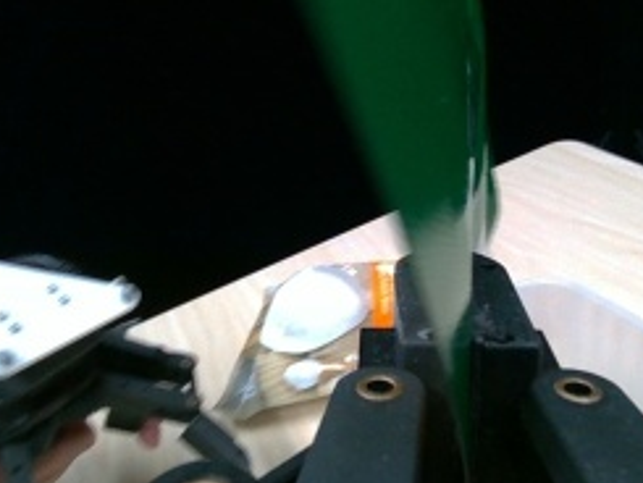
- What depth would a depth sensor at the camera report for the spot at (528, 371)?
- That's 70 mm.
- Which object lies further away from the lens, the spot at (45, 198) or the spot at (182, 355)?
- The spot at (45, 198) is the farther one.
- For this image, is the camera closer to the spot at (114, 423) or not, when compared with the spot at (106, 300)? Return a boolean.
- false
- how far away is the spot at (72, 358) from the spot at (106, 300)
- ~39 mm
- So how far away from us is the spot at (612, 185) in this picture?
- Close to 521 mm.
